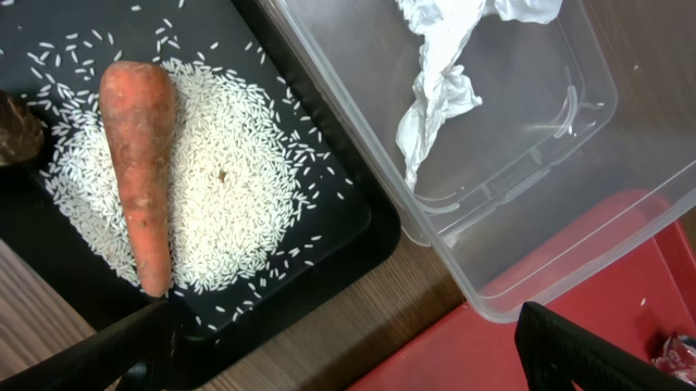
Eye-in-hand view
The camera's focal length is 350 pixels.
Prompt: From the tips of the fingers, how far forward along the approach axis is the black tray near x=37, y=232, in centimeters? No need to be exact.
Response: approximately 11 centimeters

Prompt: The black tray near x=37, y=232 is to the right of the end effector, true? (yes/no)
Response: no

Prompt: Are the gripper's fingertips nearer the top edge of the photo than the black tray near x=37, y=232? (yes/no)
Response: no

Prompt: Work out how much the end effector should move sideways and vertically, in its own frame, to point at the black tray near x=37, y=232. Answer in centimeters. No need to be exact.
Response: left by 19 centimeters, down by 4 centimeters

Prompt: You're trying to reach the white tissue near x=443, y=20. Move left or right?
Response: right

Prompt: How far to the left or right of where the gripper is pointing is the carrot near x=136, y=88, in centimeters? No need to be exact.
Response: left by 11 centimeters

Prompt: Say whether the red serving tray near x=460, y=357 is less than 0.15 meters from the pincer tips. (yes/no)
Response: no

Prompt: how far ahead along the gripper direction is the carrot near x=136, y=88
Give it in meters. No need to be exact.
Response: approximately 0.12 meters

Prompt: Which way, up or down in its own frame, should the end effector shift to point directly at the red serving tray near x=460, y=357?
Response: down

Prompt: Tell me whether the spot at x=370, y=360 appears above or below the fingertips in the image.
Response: below

